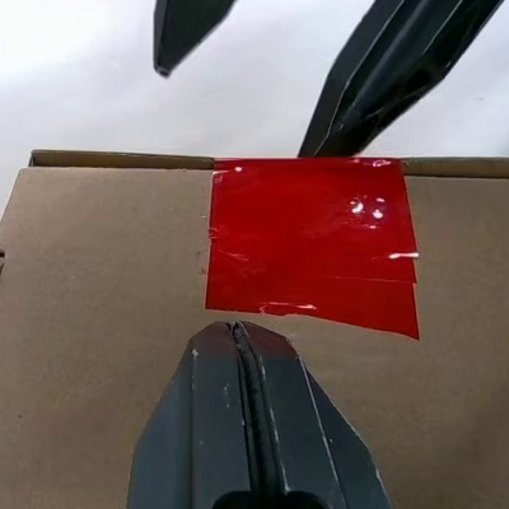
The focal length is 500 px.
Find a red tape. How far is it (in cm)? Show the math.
Position in the image: (312, 239)
Edge pixels: (209, 240), (417, 249)
Apparent size = sqrt((417 - 209)**2 + (249 - 240)**2) = 208 px
Actual size ~ 4.5 cm
Depth = focal length * actual size / apparent size = 500 * 4.5 / 208 = 10.8 cm
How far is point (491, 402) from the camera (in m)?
0.092
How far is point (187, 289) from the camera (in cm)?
10.9
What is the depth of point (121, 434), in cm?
9.5
